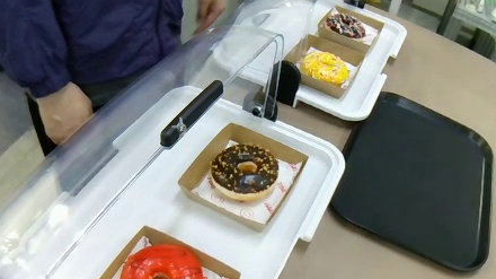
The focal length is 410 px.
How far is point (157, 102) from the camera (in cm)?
40.4
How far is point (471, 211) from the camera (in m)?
0.607
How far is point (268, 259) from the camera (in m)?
0.493
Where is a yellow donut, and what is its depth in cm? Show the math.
Pixel: (322, 66)
Endpoints: (302, 61), (348, 72)
Apparent size = √((348 − 302)² + (72 − 61)²) = 47 px
True size ≈ 8.9 cm
Distance from the camera = focal length × true size / apparent size = 410 × 8.9 / 47 = 77.6 cm
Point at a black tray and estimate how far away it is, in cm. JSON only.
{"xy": [415, 185], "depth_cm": 62.4}
